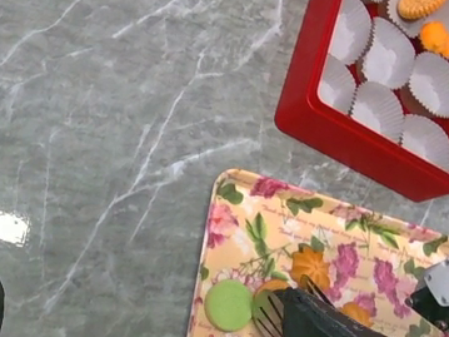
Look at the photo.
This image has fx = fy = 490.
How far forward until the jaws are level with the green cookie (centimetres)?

Approx. 14.6 centimeters.

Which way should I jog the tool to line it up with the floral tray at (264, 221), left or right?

Right.

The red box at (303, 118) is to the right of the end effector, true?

Yes.

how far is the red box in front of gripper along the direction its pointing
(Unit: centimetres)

Approx. 28.8 centimeters.

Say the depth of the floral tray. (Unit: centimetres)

Approx. 45.5 centimeters.

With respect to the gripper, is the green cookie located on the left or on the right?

Right.

